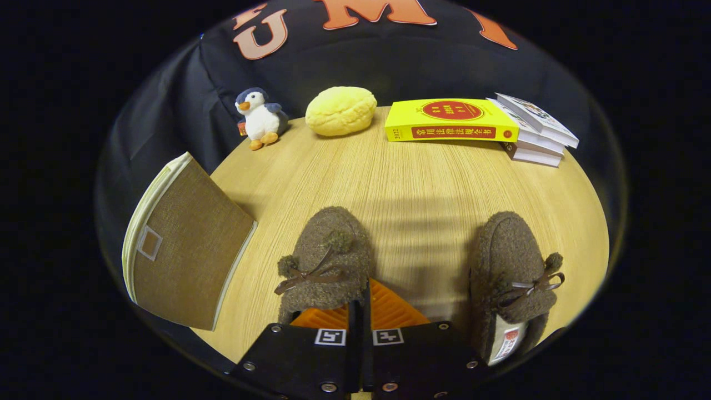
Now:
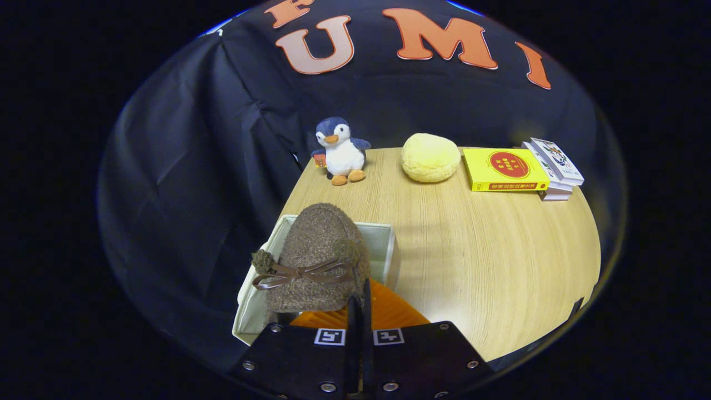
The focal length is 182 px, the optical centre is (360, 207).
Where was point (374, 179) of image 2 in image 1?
[287, 141]
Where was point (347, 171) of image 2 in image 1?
[260, 134]
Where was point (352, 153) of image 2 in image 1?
[265, 117]
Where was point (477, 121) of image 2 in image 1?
[420, 76]
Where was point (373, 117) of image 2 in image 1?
[309, 87]
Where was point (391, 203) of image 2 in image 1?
[286, 160]
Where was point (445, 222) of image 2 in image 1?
[332, 176]
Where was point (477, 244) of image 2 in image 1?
[369, 204]
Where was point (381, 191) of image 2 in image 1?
[284, 150]
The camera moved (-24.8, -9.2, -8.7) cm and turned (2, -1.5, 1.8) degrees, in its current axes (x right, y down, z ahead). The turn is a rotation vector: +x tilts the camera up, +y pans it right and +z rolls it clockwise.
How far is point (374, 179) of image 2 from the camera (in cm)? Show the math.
Same point in image 1: (287, 141)
Lens distortion: too large to triangulate
Depth ≈ 55.0 cm
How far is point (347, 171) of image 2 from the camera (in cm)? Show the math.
Same point in image 1: (260, 134)
Lens distortion: too large to triangulate
Depth ≈ 54.0 cm
